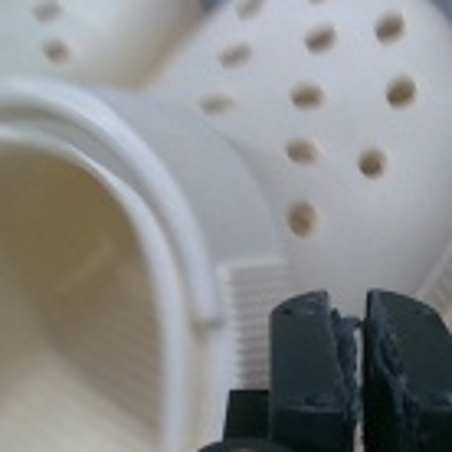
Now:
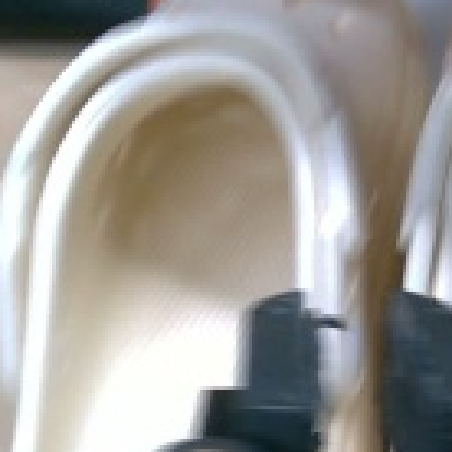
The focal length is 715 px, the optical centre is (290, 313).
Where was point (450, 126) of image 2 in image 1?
out of view
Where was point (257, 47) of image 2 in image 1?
out of view
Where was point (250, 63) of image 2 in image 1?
out of view
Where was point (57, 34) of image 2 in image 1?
out of view
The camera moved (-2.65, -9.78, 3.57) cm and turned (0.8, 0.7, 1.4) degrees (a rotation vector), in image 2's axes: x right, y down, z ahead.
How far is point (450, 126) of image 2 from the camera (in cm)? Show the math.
Match in image 1: out of view, so can't triangulate
Estimated depth ≈ 13.6 cm
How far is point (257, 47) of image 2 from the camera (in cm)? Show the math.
Match in image 1: out of view, so can't triangulate
Estimated depth ≈ 13.8 cm
